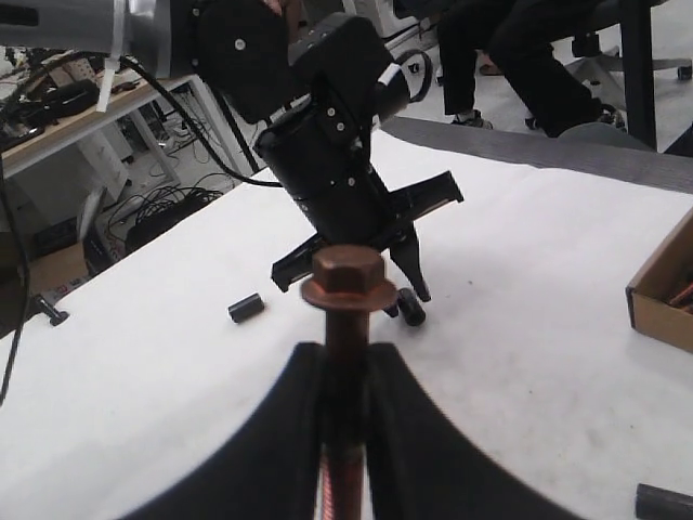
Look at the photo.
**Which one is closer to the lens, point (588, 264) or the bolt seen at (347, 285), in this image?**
The bolt seen at (347, 285) is closer to the camera.

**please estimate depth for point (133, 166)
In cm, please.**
Roughly 341.9 cm from the viewpoint.

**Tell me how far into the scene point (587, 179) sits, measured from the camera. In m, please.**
Depth: 0.529 m.

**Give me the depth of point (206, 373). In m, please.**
Point (206, 373) sits about 0.490 m away.

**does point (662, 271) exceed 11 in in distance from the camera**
yes

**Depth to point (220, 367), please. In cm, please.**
Point (220, 367) sits about 48.8 cm away.

